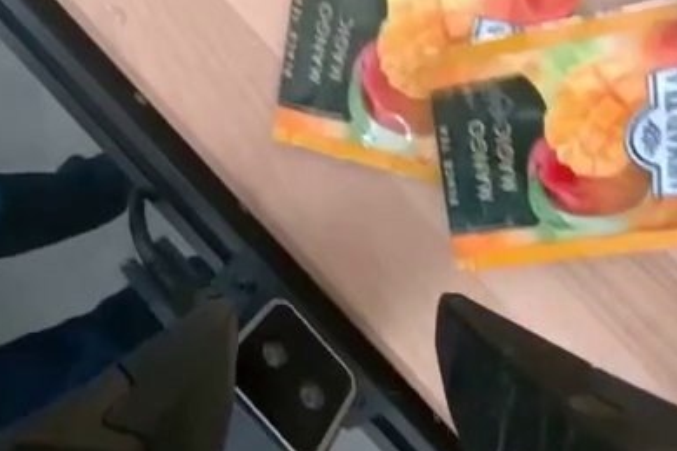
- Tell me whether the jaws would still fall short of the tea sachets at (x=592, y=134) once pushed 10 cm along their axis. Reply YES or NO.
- NO.
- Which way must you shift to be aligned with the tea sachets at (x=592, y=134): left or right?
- Right.
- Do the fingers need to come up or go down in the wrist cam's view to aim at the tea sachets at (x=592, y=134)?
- Up.
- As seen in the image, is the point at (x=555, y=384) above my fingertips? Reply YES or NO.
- NO.
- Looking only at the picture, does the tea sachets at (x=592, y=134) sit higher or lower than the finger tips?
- Higher.
